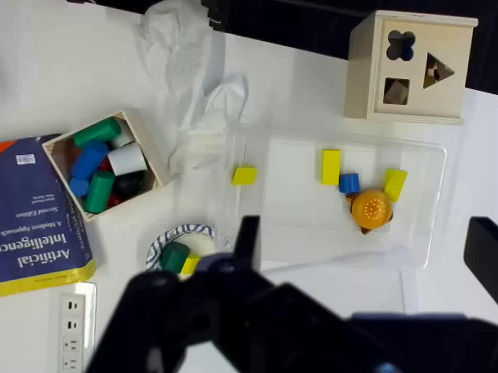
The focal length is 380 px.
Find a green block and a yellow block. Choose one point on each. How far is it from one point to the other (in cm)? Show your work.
Green block: pixel (176, 253), depth: about 62.0 cm
Yellow block: pixel (330, 153), depth: about 62.9 cm
Offset in the image plane: about 30.1 cm
Depth offset = 62.9 - 62.0 = 0.9 cm
Straight-line distance = sqrt(offset in the image plane^2 + depth offset^2) = sqrt(30.1^2 + 0.9^2) = 30.1 cm
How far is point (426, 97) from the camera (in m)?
0.53
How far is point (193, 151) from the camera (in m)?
0.63
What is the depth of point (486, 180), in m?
0.69
